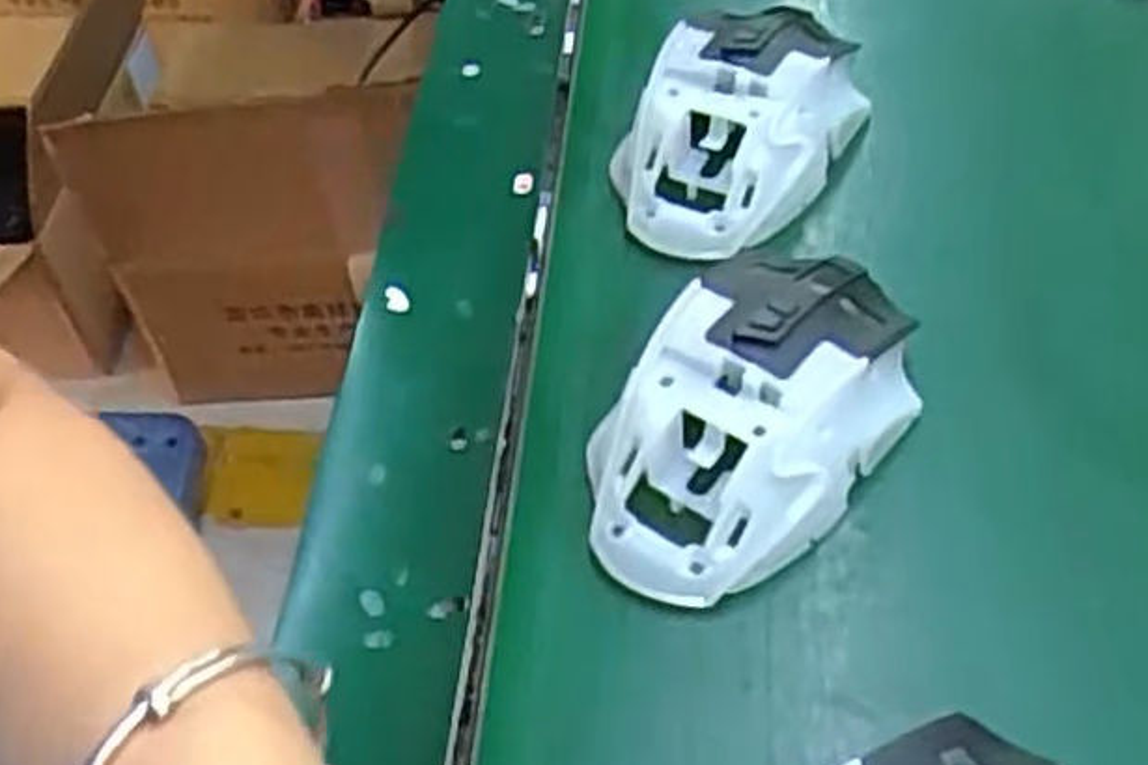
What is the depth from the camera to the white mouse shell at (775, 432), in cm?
34.8
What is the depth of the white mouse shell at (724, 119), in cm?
42.8
